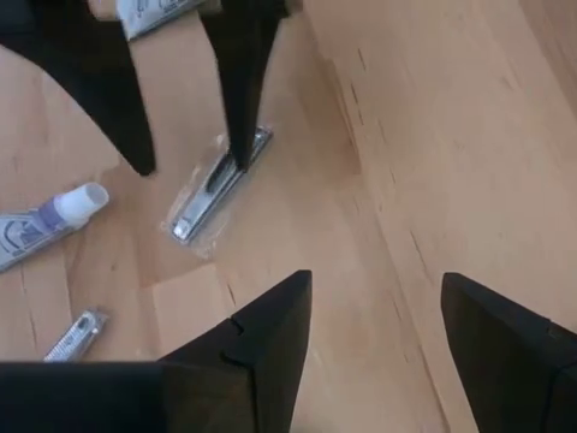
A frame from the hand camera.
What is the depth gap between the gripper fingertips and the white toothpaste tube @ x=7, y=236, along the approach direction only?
0.105 meters

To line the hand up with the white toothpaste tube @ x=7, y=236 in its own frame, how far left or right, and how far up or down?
0.203 meters left, 0.030 meters down

